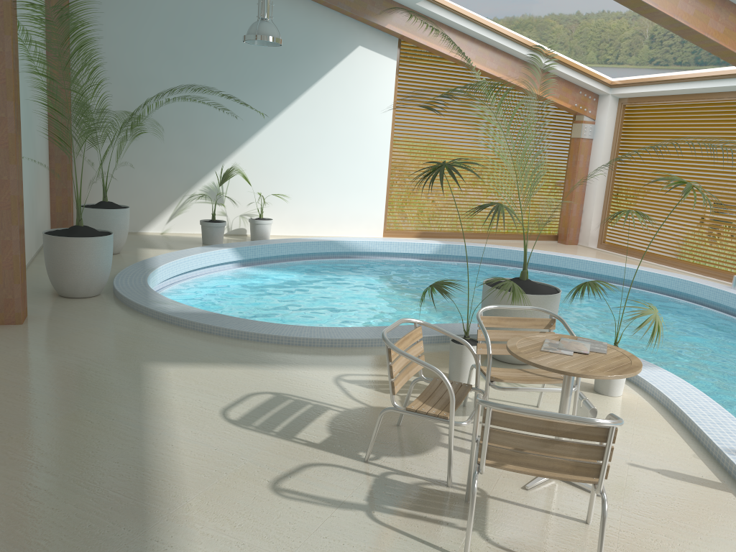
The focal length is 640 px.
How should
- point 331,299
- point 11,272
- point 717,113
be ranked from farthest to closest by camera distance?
1. point 717,113
2. point 331,299
3. point 11,272

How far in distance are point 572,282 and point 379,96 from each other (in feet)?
15.6

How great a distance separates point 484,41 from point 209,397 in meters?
9.56

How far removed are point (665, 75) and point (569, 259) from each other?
3656 mm

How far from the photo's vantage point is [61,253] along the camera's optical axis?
6213 millimetres

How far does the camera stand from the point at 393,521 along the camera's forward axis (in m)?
3.01

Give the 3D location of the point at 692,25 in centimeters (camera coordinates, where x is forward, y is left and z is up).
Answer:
(720, -367, 283)

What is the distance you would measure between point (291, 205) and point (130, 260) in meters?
3.65

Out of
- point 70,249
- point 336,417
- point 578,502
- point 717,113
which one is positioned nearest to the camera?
point 578,502

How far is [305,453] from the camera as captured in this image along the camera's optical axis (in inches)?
142

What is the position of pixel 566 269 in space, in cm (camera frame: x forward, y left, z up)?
(1131, -351, 12)

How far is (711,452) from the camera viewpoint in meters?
3.97

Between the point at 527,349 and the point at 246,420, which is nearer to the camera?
the point at 527,349

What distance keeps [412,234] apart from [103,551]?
10.4m

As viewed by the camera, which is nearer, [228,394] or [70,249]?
[228,394]

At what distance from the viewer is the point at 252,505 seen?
3.06 metres

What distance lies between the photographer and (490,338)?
14.0 ft

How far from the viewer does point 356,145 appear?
38.3 ft

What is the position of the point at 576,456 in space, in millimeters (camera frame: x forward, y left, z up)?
(2673, -876, -755)

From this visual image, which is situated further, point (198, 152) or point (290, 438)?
point (198, 152)

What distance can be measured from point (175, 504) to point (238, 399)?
50.5 inches

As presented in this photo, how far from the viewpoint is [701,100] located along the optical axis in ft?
35.4

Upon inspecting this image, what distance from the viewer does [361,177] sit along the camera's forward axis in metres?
11.8
